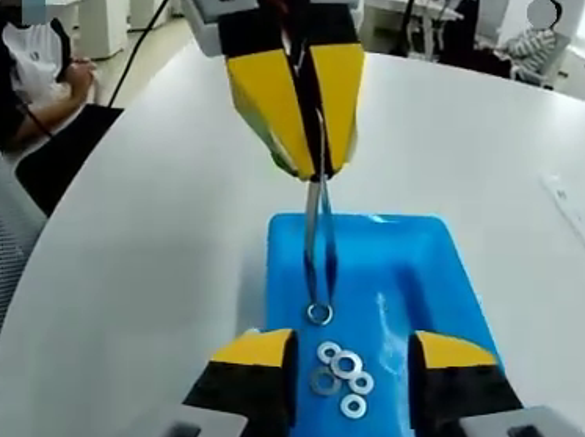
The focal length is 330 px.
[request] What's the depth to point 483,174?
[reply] 35.3 centimeters
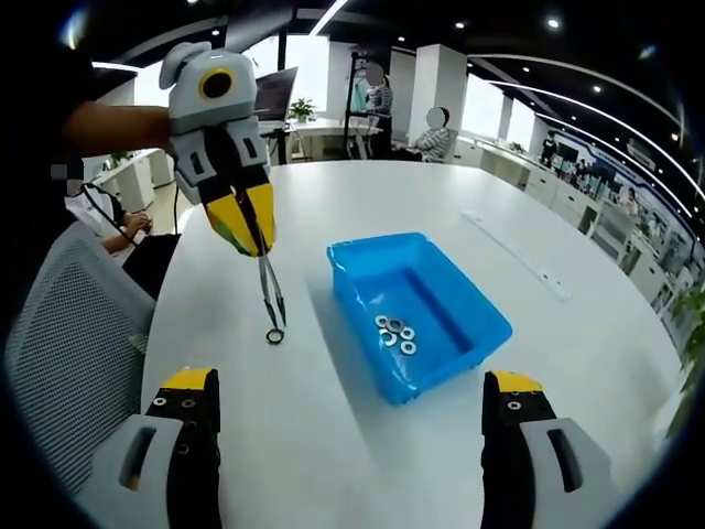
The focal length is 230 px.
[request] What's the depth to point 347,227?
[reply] 38.0 centimeters
